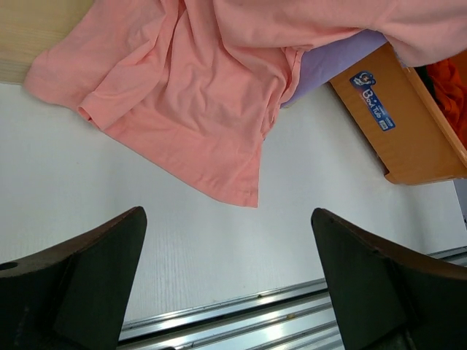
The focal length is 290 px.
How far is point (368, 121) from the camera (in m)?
0.554
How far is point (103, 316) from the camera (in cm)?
9.9
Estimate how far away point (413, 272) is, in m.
0.068
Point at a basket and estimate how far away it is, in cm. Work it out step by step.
Pixel: (395, 131)
Edge pixels: (371, 145), (436, 104)
Size in pixels = sqrt((436 - 371)^2 + (145 - 104)^2) = 77 px
True size ≈ 14.6 cm
Distance from the camera = focal length * true size / size in pixels = 290 * 14.6 / 77 = 55.0 cm
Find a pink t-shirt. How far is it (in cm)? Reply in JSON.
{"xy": [197, 109], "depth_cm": 40.5}
